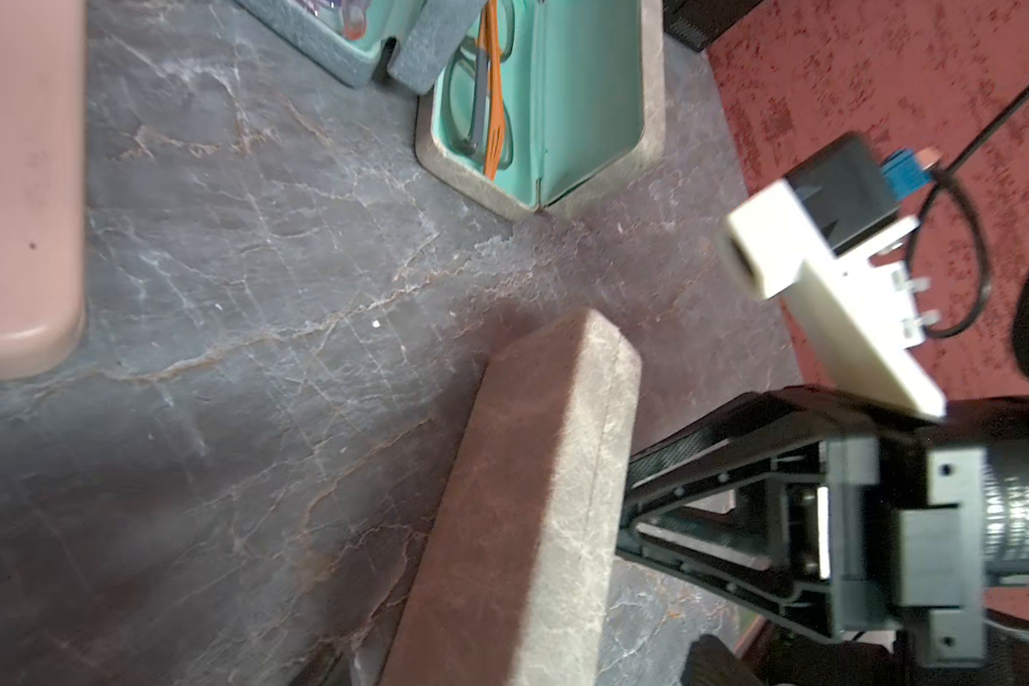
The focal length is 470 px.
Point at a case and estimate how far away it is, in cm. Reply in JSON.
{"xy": [579, 34], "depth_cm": 24.9}
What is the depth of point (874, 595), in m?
0.14
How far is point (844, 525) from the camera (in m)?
0.14
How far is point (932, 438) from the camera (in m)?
0.13
